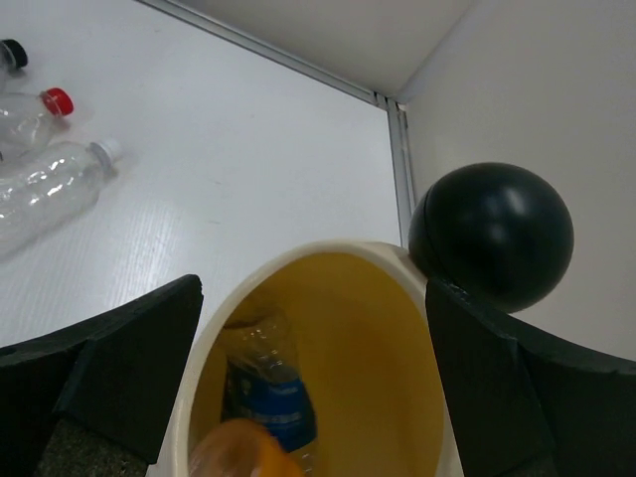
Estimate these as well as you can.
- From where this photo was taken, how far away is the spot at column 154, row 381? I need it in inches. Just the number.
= 4.3
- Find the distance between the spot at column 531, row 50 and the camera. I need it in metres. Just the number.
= 0.593
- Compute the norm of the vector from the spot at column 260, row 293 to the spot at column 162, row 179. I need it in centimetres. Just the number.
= 34.9
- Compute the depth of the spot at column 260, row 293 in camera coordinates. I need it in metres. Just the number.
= 0.231
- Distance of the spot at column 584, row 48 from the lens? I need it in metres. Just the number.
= 0.509
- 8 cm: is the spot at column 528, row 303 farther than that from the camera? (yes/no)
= yes
